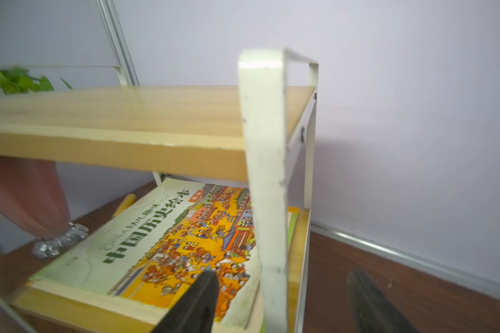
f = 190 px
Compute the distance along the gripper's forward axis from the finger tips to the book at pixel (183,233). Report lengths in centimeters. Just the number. 13.0
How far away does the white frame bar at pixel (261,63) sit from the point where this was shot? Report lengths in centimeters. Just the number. 4.7
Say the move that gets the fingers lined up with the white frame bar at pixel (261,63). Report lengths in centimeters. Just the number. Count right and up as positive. [-0.3, 8.8]
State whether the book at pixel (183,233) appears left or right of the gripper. left
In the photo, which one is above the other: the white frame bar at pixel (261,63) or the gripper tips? the white frame bar at pixel (261,63)
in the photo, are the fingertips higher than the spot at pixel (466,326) yes
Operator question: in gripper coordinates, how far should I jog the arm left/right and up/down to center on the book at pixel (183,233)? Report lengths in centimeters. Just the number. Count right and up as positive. [-12.3, -10.6]
